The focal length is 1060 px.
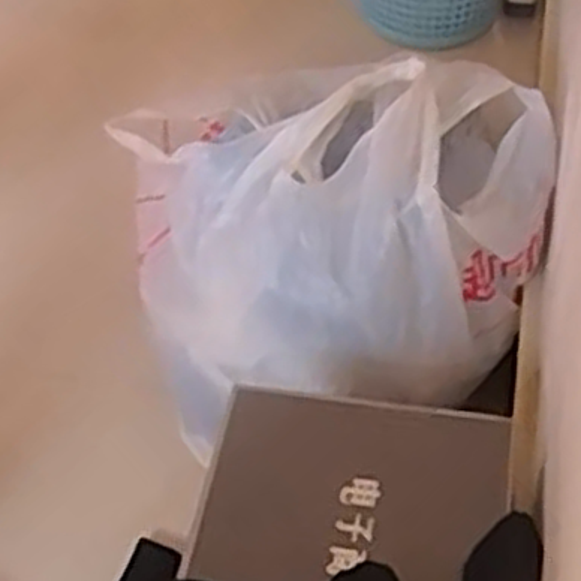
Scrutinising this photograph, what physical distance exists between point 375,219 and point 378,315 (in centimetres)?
7.5

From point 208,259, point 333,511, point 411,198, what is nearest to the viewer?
point 333,511

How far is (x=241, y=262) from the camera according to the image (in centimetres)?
85.6

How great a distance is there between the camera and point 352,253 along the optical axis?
80.6 cm

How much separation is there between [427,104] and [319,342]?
211 millimetres

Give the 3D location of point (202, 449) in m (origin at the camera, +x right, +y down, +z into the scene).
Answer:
(-0.076, 0.142, 0.977)

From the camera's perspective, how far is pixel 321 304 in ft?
2.655

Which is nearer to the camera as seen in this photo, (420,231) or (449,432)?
(449,432)

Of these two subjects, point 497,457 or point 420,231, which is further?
point 420,231

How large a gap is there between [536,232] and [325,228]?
0.188 metres

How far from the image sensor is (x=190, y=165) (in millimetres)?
930

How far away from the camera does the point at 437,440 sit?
0.700 meters

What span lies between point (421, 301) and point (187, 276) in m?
0.212

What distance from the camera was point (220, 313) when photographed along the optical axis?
34.78 inches

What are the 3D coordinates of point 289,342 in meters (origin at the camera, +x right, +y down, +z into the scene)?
(0.001, 0.039, 0.833)

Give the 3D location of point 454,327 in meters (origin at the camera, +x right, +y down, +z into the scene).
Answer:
(0.131, 0.029, 0.835)

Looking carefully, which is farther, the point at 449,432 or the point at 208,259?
the point at 208,259

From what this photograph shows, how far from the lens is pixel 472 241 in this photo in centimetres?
83.0

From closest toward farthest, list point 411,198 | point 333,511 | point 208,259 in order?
point 333,511, point 411,198, point 208,259

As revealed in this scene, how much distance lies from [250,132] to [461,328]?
249 millimetres

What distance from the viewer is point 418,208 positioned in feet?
2.601

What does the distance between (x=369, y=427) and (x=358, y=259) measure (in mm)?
151

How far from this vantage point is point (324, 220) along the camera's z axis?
82.5 centimetres
